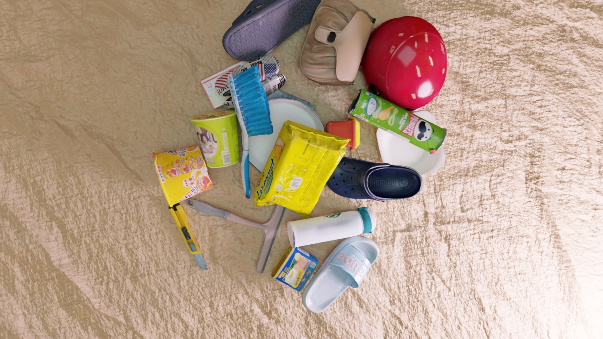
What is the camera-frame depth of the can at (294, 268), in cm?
111.7
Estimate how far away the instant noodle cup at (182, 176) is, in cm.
102.8
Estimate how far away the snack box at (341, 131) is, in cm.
107.2
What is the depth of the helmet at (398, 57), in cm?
104.2
